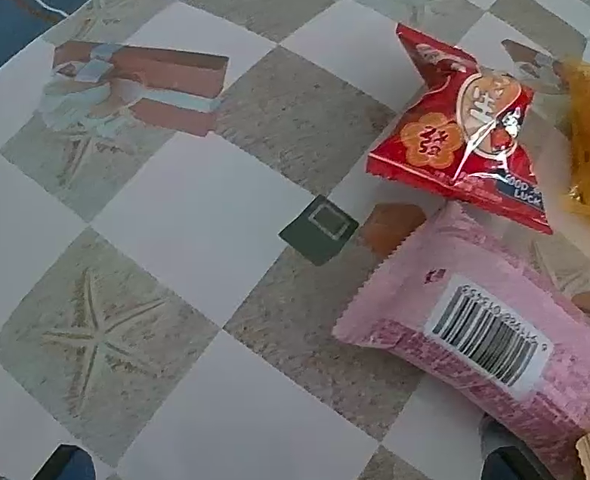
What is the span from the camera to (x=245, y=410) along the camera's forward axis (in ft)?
0.47

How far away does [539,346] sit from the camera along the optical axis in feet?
0.41

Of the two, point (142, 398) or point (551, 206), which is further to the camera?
point (551, 206)

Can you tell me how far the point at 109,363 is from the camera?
0.472ft

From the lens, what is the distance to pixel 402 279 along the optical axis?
0.14 meters

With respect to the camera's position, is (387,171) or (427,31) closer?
(387,171)

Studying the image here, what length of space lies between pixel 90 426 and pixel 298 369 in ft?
0.24

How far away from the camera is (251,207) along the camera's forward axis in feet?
0.57

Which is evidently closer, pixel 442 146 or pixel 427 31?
pixel 442 146

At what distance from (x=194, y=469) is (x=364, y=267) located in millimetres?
91

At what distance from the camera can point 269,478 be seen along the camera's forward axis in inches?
5.25

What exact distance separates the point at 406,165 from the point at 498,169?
0.04 metres

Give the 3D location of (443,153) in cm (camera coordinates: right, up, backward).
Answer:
(5.1, 3.1, -15.5)

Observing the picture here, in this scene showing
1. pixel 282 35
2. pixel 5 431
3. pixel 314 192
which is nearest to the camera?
pixel 5 431

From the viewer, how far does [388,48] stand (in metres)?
0.22

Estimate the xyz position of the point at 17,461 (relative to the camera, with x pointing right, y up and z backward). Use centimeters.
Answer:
(-9.6, -7.2, -12.5)

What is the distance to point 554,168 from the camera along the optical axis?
201 millimetres

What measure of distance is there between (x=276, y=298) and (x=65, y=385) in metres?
0.08

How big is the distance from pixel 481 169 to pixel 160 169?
4.79 inches

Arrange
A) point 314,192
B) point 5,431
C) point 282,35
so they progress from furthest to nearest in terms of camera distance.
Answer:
1. point 282,35
2. point 314,192
3. point 5,431

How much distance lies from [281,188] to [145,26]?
121 millimetres

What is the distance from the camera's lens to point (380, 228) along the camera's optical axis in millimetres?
175

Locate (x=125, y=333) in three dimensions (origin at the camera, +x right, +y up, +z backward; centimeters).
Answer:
(-5.8, -3.1, -14.9)
